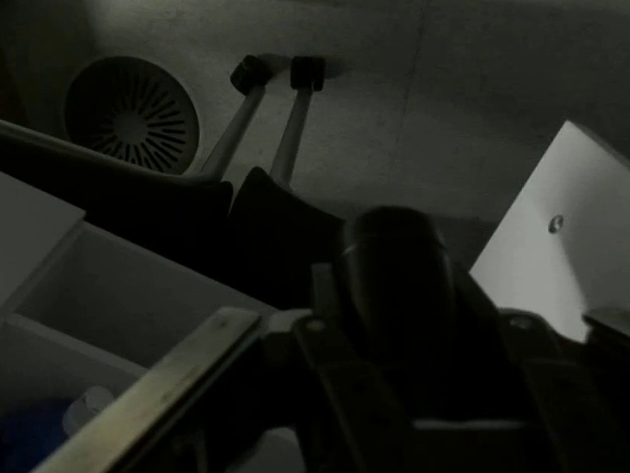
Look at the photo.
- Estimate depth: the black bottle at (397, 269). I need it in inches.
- 5.7 in.
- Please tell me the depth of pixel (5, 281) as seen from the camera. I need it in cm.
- 33.0 cm.
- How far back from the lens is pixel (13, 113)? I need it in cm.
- 94.6 cm.
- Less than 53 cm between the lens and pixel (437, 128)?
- No.
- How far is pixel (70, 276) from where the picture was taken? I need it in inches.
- 15.7 in.
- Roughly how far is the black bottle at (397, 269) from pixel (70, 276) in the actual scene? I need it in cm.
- 32.4 cm.
